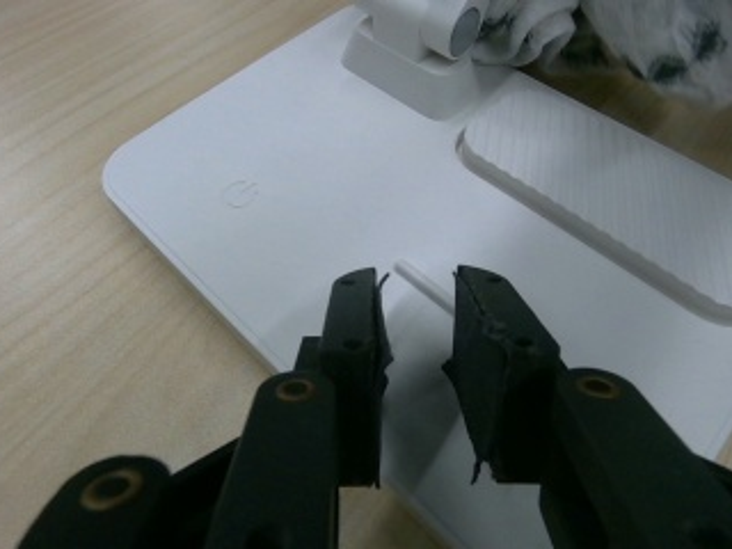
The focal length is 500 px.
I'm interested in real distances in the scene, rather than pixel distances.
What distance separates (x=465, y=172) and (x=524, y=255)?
0.101 ft

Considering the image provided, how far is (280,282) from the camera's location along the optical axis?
124 mm

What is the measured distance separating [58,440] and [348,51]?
13.8 cm

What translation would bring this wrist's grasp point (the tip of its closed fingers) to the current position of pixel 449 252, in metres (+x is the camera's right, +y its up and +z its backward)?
(0.008, 0.012, -0.014)

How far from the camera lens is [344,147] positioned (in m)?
0.147

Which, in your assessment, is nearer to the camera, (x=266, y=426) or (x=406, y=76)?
(x=266, y=426)

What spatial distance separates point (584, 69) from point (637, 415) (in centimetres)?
13.9

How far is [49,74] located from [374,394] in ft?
0.649

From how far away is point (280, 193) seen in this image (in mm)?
139

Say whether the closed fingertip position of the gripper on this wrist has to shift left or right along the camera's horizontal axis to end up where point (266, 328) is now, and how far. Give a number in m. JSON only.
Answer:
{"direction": "left", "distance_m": 0.037}

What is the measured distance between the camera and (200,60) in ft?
0.648

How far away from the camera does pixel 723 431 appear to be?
0.331 feet

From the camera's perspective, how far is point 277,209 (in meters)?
0.136

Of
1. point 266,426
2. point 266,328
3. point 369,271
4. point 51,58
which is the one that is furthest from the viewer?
point 51,58

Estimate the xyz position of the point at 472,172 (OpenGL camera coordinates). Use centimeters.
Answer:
(3.0, 2.9, -13.9)

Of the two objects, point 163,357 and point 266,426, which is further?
point 163,357

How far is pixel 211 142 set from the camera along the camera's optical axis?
5.91 inches

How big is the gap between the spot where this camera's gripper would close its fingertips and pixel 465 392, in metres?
0.025

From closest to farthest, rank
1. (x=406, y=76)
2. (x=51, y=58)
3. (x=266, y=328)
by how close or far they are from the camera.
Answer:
(x=266, y=328), (x=406, y=76), (x=51, y=58)

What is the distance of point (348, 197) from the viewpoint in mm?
137

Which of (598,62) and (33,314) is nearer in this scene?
(33,314)

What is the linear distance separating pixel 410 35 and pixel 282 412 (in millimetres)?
118

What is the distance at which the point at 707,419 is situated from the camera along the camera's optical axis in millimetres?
102

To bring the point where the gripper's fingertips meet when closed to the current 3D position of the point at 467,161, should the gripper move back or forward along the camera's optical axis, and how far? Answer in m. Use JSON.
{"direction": "forward", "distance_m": 0.028}

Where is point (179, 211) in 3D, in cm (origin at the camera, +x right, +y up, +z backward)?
(-5.1, 1.7, -13.7)

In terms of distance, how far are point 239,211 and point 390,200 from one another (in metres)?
0.041

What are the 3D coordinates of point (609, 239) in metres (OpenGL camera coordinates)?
(0.060, 0.009, -0.121)
